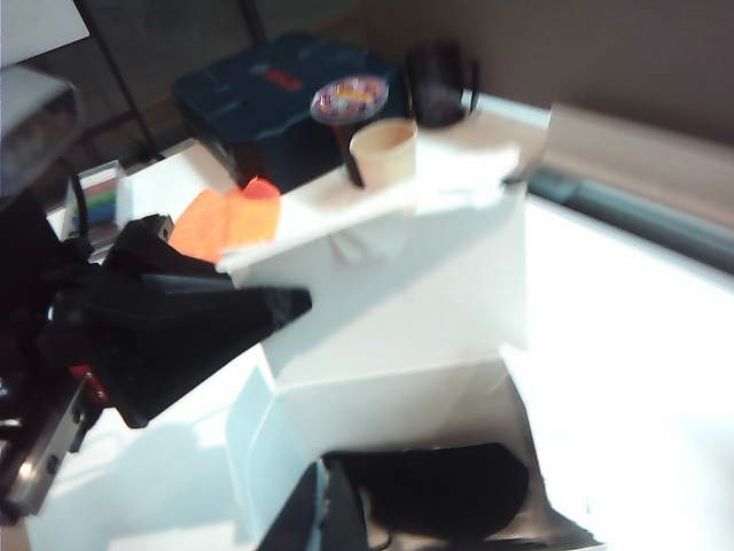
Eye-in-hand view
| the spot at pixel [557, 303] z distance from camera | 18.5 inches |
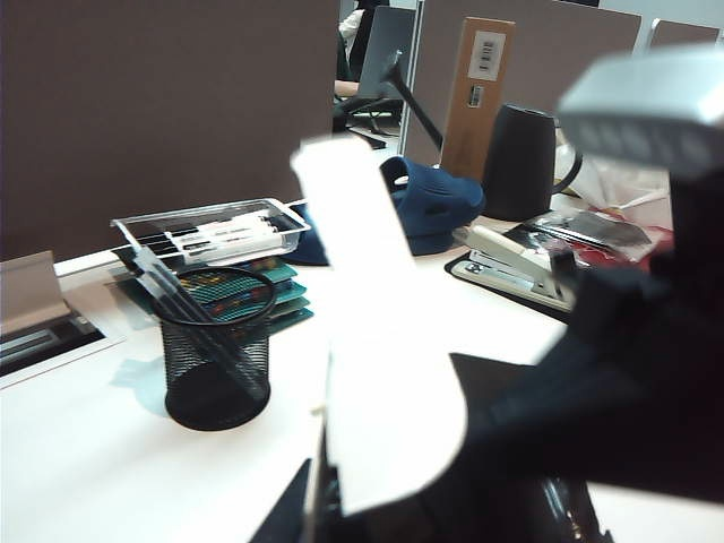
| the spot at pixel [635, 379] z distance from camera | 5.7 inches |
